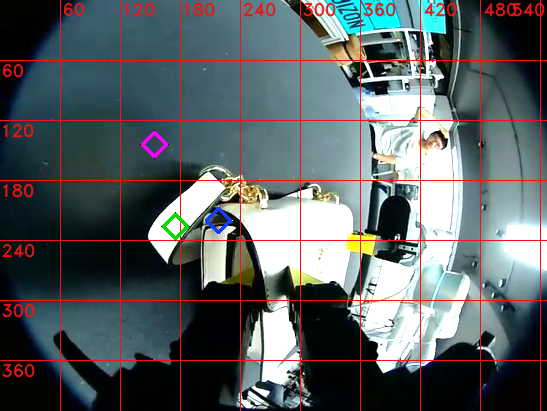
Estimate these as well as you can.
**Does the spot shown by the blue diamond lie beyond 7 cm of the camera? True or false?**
true

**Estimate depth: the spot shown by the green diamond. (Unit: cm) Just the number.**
8.0

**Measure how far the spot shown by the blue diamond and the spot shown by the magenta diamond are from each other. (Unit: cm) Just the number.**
6.6

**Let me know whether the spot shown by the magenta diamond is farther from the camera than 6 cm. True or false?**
true

